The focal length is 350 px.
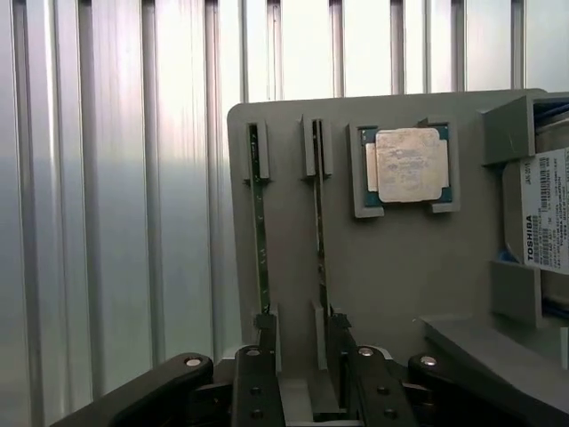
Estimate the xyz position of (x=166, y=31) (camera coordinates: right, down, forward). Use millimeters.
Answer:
(-75, -120, 223)

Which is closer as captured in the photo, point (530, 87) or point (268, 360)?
point (268, 360)

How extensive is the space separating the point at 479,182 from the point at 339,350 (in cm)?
16.5

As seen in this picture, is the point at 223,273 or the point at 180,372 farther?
the point at 223,273

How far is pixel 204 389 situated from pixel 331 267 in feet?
0.448

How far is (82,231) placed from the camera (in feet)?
0.732

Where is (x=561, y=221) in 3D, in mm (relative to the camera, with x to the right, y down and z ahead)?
(138, 2, 172)

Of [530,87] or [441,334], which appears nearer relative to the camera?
[441,334]

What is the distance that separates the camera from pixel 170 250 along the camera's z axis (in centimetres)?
22.5

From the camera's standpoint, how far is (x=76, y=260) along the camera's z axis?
0.223 m

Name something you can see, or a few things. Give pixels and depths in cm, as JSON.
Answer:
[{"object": "silver processor", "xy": [410, 165], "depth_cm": 20.6}, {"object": "ram", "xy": [318, 231], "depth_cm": 20.7}, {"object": "labelled drive", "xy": [544, 219], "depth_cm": 18.3}, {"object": "grey holder", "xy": [401, 267], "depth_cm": 22.0}]

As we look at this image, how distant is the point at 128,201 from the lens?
224 millimetres

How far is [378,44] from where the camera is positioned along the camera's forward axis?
0.742ft

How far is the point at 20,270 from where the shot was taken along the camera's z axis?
22.2 cm

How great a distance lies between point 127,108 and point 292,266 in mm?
145

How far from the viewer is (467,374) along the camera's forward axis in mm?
92

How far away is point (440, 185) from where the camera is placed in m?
0.208

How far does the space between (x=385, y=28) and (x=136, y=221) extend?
0.204 metres
